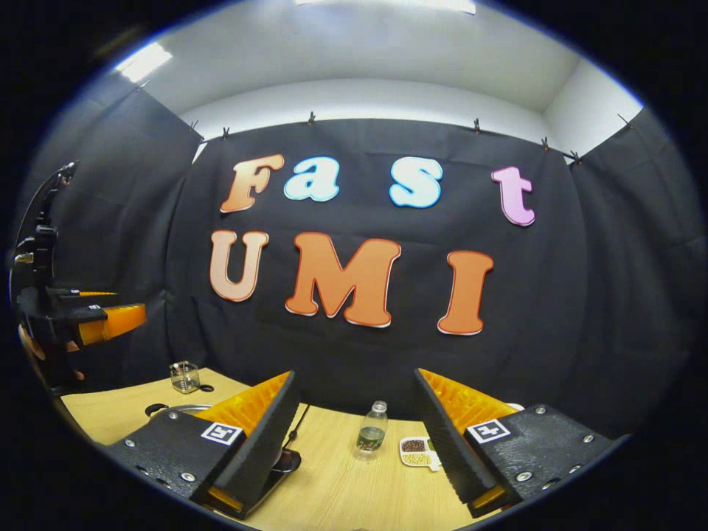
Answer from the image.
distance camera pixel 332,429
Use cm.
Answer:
51.2
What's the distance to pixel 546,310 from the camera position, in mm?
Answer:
631
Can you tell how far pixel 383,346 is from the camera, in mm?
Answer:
710
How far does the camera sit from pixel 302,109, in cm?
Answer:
114.1
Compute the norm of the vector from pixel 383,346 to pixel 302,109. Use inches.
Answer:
59.8
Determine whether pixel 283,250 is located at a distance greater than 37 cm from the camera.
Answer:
Yes
